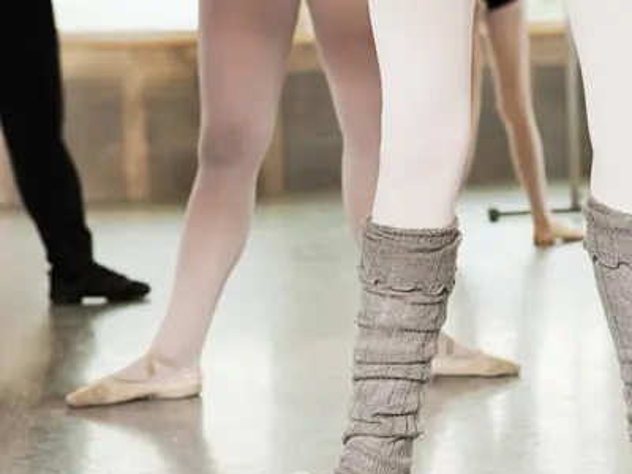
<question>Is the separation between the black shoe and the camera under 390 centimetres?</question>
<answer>No</answer>
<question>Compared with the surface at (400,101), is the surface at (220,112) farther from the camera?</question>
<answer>Yes</answer>
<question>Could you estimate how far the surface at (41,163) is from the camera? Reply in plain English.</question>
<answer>499 centimetres, roughly.</answer>
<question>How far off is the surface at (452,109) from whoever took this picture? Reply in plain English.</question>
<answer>The depth is 296 centimetres.</answer>
